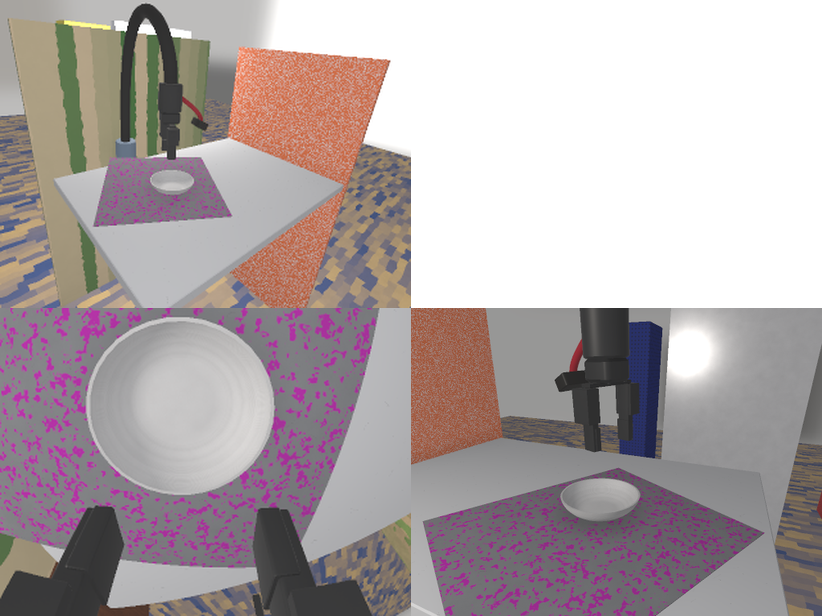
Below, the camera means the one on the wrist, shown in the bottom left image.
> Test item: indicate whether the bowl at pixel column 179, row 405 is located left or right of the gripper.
Left, no doubt.
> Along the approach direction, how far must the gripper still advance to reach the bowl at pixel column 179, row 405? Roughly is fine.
Close to 13 cm.
